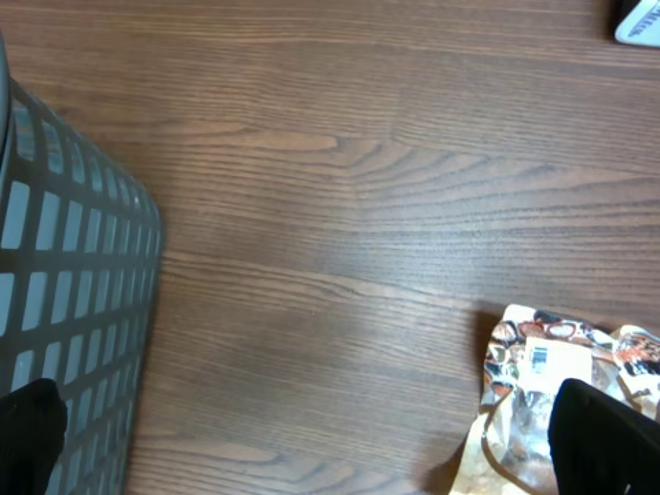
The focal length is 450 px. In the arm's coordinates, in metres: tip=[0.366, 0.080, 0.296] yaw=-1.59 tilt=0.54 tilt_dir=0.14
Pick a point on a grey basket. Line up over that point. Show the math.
Grey basket: pixel (3, 224)
Where the gripper would land: (315, 313)
Error right in the image ≈ -0.109 m
Error up in the image ≈ 0.046 m
Image right, in the arm's axes = (cos(yaw), sin(yaw)) = (cos(-1.59), sin(-1.59)) = (-0.019, -1.000)
Image up, in the arm's axes = (-sin(yaw), cos(yaw)) = (1.000, -0.019)
Move = error right × image right + error up × image up = -0.109 × (-0.019, -1.000) + 0.046 × (1.000, -0.019) = (0.048, 0.108) m
Goal = tip + move = (0.366, 0.080) + (0.048, 0.108) = (0.414, 0.188) m
Distance to move = √(0.048² + 0.108²) = 0.118 m
Lined up to begin with (within 0.02 m)? 0.118 ≥ 0.02, so no
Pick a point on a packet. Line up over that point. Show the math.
Packet: pixel (547, 348)
Where the gripper would land: (315, 313)
Error right in the image ≈ 0.183 m
Error up in the image ≈ -0.023 m
Image right, in the arm's axes = (cos(yaw), sin(yaw)) = (cos(-1.59), sin(-1.59)) = (-0.019, -1.000)
Image up, in the arm's axes = (-sin(yaw), cos(yaw)) = (1.000, -0.019)
Move = error right × image right + error up × image up = 0.183 × (-0.019, -1.000) + (-0.023) × (1.000, -0.019) = (-0.026, -0.183) m
Goal = tip + move = (0.366, 0.080) + (-0.026, -0.183) = (0.340, -0.103) m
Distance to move = √((-0.026)² + (-0.183)²) = 0.185 m
Lined up to begin with (within 0.02 m)? 0.185 ≥ 0.02, so no
